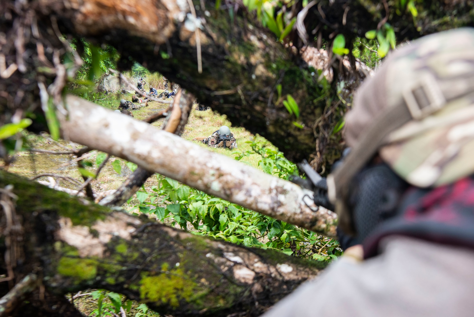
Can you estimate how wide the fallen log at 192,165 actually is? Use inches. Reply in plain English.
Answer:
It's about 3.8 inches across.
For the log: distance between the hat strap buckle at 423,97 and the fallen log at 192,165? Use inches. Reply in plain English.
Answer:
I'd say 21.7 inches.
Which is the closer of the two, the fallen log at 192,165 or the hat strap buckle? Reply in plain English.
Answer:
It looks like the hat strap buckle is nearer.
